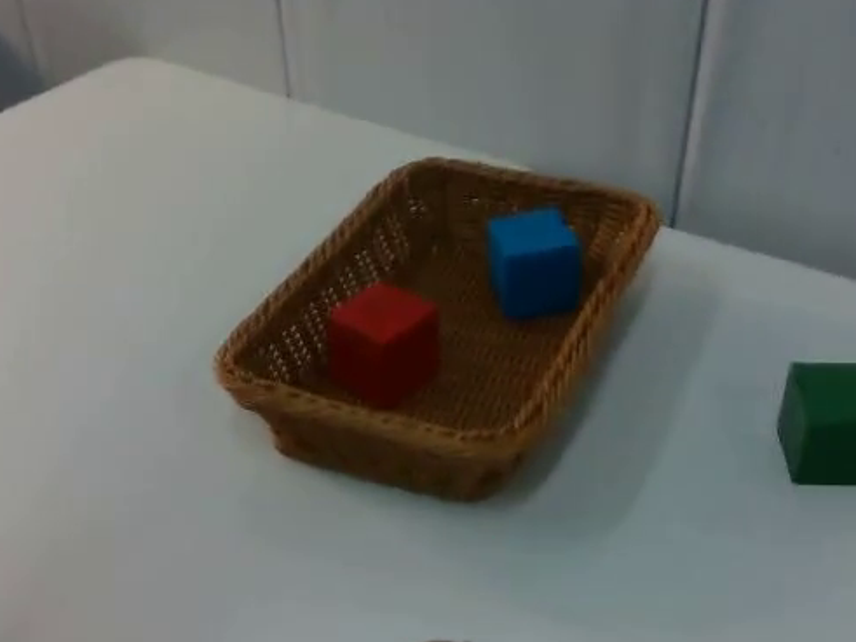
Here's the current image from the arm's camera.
- The basket at pixel <389, 454>: which way does the green cube at pixel <839, 423> have to move to get there, right or left?
A) left
B) right
- A
- To put the green cube at pixel <839, 423> where the blue cube at pixel <536, 262> is, should it go right or left in the photo?
A) left
B) right
- A
- If the fingers spread to 40 mm, is the blue cube at pixel <536, 262> too wide for them?
A) No
B) Yes
- B
- Locate the green cube at pixel <839, 423> first; is the red cube at pixel <384, 342> on its left or right side in the image?
A) right
B) left
- B
- Tell me if the blue cube at pixel <536, 262> is up or down from the basket at pixel <389, 454> in this photo.
A) down
B) up
- B
- The direction from the green cube at pixel <839, 423> to the blue cube at pixel <536, 262> in the image: down or up?
A) down
B) up
- B
- Tell me whether the red cube at pixel <384, 342> needs to go down or up in the image to reach the basket at pixel <389, 454>.
A) up
B) down
- B
